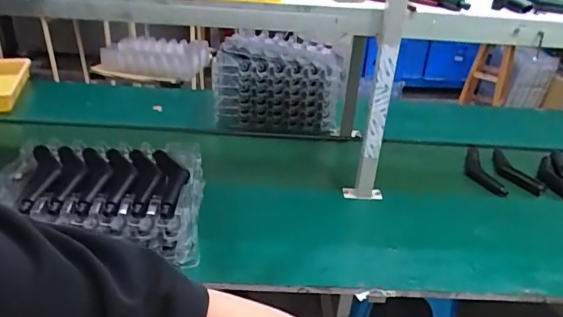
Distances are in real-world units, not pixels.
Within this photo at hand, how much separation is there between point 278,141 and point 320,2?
1.429ft

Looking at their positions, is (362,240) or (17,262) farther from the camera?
(362,240)

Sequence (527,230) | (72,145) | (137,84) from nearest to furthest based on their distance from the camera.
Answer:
1. (72,145)
2. (527,230)
3. (137,84)

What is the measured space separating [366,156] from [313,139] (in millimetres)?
337

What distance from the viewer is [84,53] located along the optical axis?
8.474 feet

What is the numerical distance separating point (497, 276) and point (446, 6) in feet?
1.95

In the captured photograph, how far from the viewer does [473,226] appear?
3.508 feet

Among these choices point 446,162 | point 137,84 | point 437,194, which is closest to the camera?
point 437,194

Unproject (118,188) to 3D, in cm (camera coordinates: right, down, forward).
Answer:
(-33.5, 6.2, 95.5)

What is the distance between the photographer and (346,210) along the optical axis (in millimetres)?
1140

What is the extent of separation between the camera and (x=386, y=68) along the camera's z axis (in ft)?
3.39

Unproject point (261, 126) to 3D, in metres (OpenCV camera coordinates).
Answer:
(-0.060, -0.093, 1.364)

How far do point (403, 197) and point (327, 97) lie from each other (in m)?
0.46

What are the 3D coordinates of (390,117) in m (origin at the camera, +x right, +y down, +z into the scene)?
(0.403, -0.151, 1.715)

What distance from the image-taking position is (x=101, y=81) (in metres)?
1.69

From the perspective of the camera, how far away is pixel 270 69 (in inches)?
54.44

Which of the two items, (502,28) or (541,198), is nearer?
(502,28)

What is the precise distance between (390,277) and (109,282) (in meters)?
0.85

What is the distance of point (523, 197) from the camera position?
1236mm

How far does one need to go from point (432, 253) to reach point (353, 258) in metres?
0.17

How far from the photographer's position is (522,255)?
3.387 ft

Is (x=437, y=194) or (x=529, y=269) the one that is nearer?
(x=529, y=269)

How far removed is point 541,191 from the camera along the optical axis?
1238 millimetres
